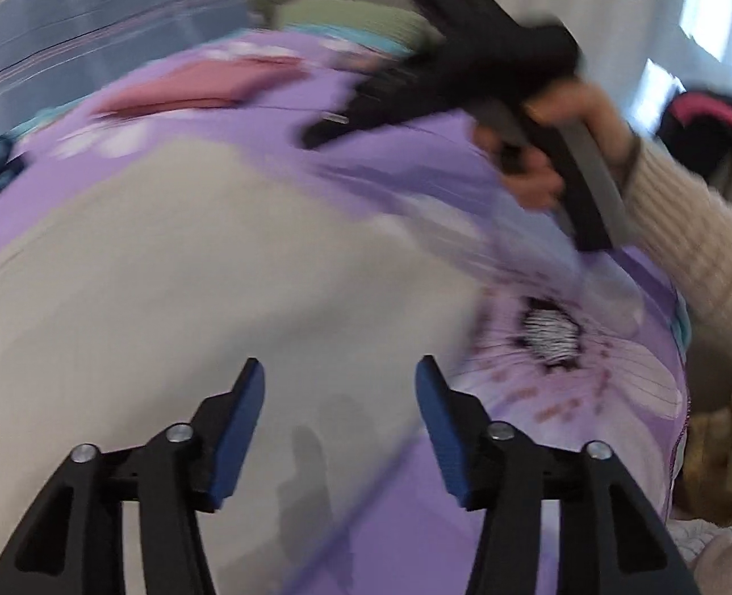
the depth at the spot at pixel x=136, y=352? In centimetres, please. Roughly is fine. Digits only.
15
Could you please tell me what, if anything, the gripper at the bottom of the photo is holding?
The gripper's jaws are open and it isn't holding anything.
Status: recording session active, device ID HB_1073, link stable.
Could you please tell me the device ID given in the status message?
The device ID is HB_1073.
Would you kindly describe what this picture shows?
A gripper with two open jaws is seen over a pale grey-beige cloth on a purple flowered bedspread, while a hand in a beige knitted sleeve holds a black handheld device nearby.
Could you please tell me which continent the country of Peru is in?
Peru is in South America.
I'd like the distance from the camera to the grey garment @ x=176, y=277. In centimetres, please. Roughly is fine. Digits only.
18
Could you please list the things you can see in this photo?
I can see a purple flowered bedspread, a pale grey-beige cloth, a folded pink cloth, a green cushion-like item, a hand with a knitted sleeve, a black handheld device and two gripper jaws.
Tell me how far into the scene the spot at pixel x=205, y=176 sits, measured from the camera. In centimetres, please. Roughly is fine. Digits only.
23
